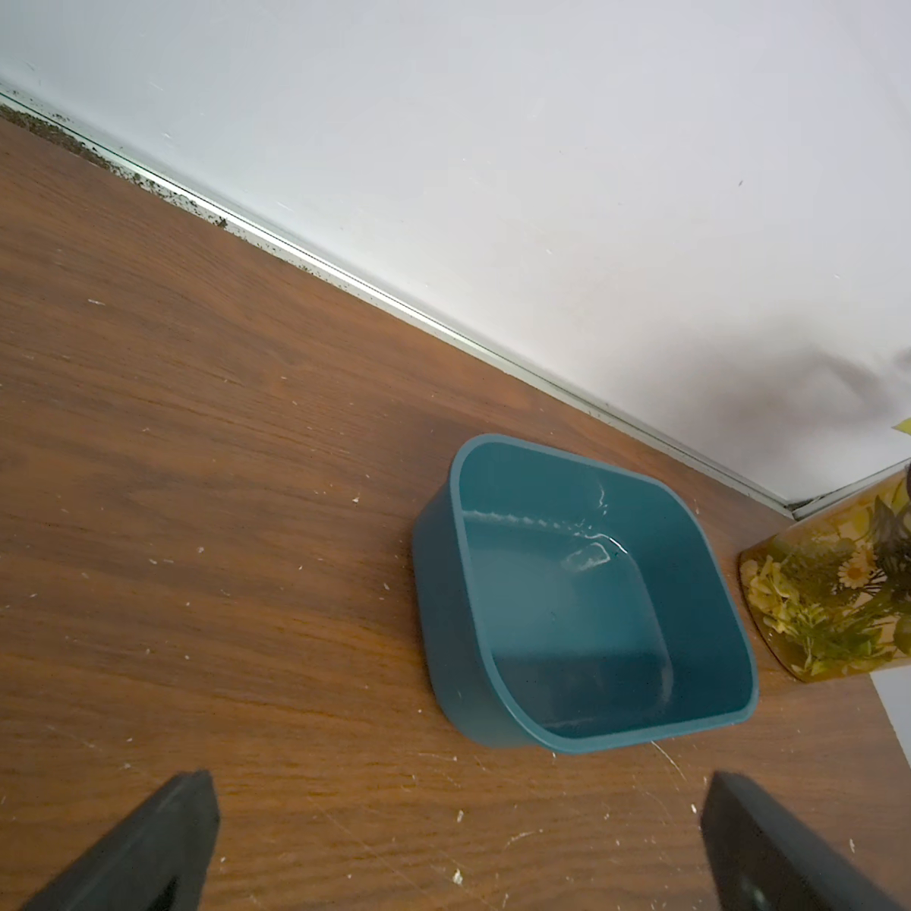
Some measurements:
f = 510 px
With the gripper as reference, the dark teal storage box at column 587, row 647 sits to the right.
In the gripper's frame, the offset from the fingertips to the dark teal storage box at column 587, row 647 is 98 mm to the right, 166 mm down and 213 mm forward.
